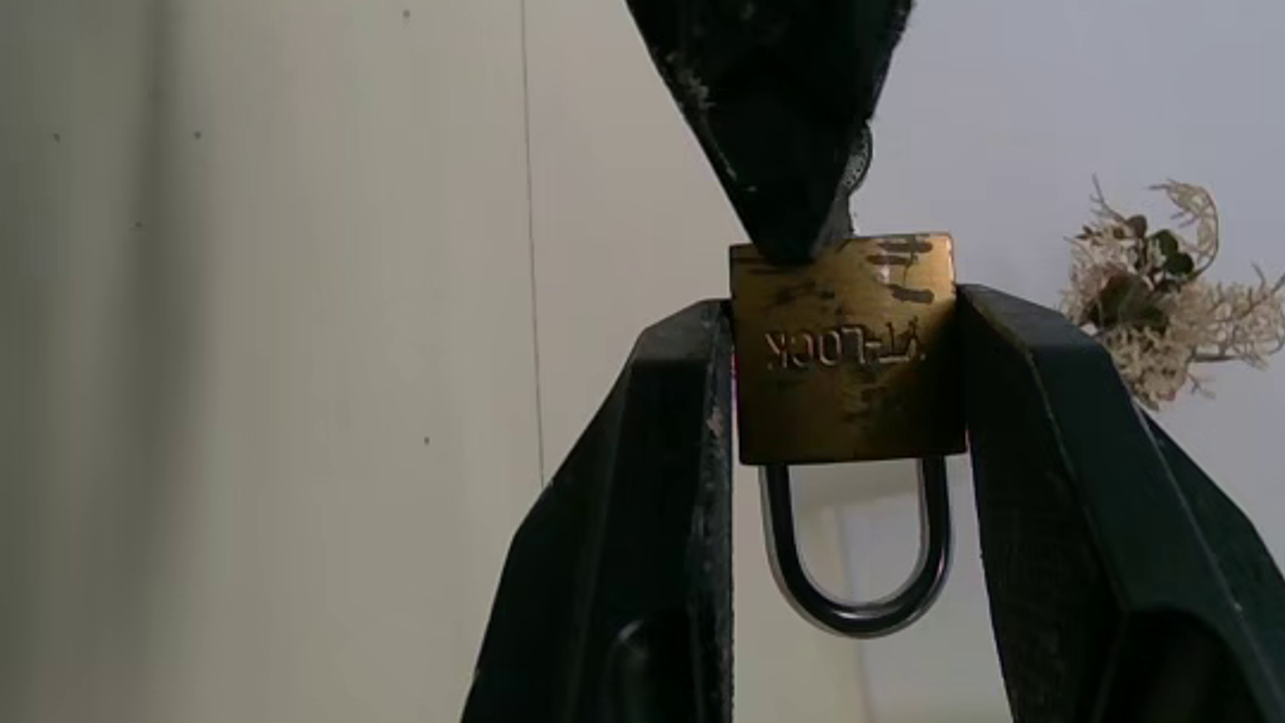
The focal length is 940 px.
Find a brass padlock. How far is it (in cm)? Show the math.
Location: (847, 349)
Opposite edges: (840, 243), (853, 462)
Size in pixels = √((853 - 840)² + (462 - 243)²) = 219 px
Physical size ≈ 2.3 cm
Distance from the camera = focal length × physical size / size in pixels = 940 × 2.3 / 219 = 9.9 cm
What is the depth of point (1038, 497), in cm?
7.2
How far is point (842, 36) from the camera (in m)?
0.082
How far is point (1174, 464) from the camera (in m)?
0.070
